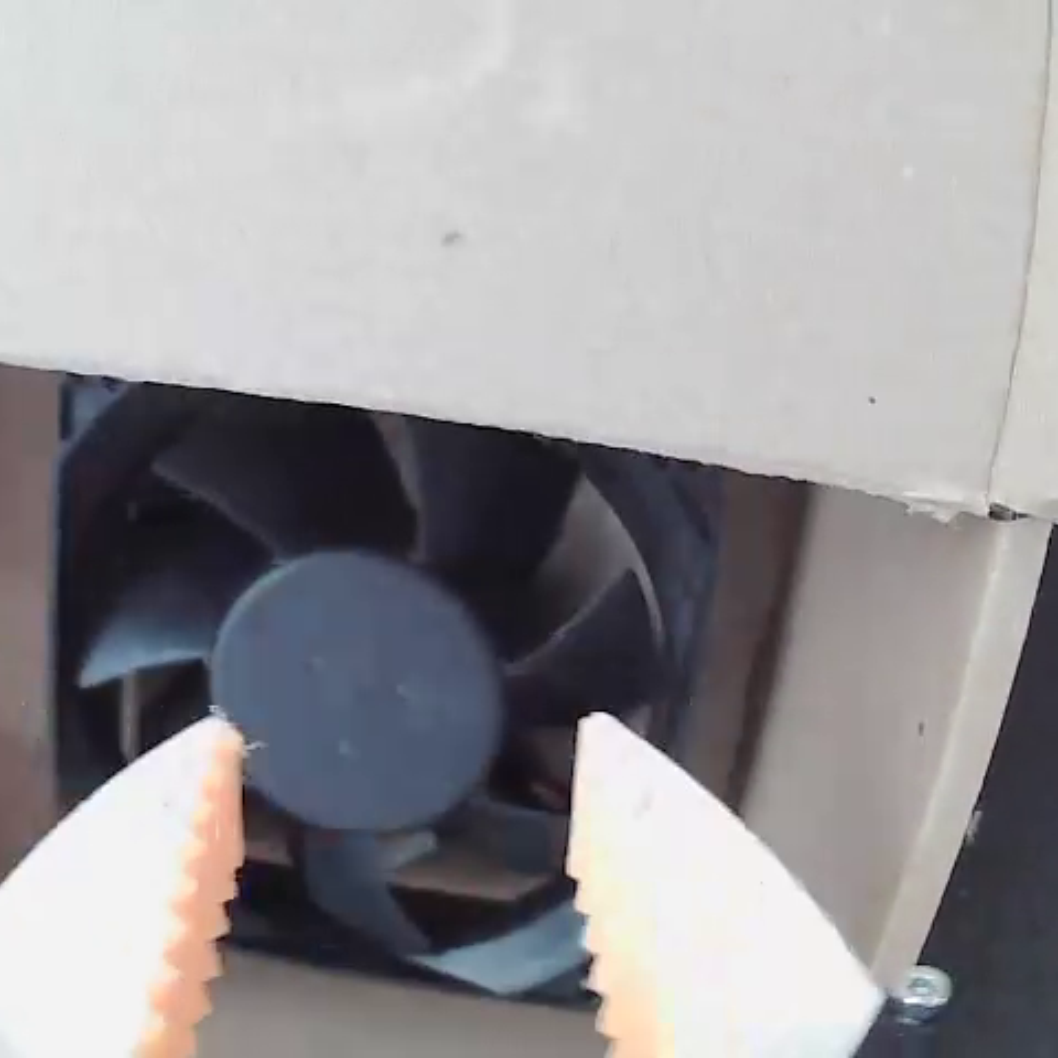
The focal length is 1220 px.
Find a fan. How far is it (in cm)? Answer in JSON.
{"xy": [364, 686], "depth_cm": 17.2}
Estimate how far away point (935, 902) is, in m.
0.114
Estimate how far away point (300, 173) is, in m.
0.096
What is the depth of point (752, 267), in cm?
9.3
